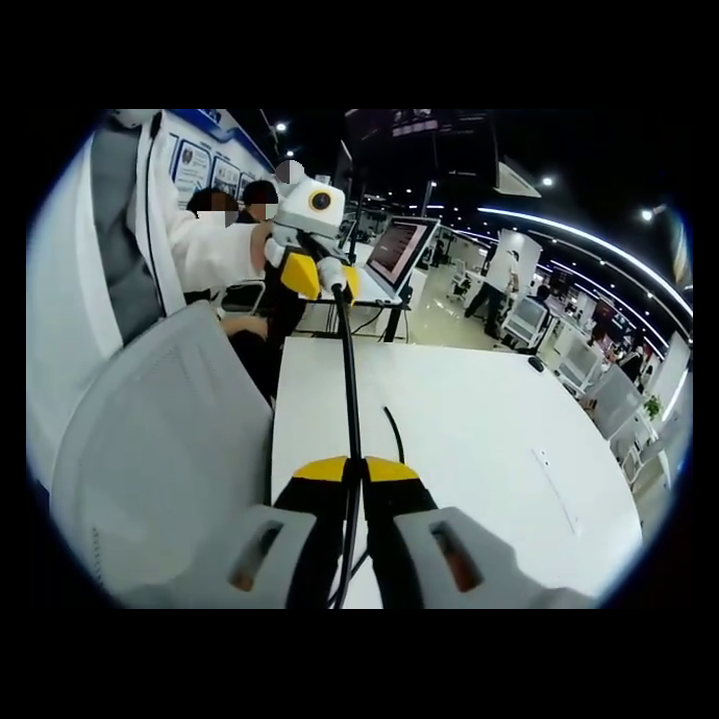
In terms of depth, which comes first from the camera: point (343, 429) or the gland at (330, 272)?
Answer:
Going with the gland at (330, 272).
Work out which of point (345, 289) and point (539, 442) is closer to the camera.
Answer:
It's point (345, 289).
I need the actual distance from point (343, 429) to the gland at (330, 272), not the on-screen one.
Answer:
About 29.3 centimetres.
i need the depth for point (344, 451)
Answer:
About 34.3 centimetres from the camera.
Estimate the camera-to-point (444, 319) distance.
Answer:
That's 327.4 centimetres.
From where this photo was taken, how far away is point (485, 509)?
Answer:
I'd estimate 26.7 centimetres.
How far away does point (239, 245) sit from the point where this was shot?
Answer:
Roughly 24.8 centimetres.
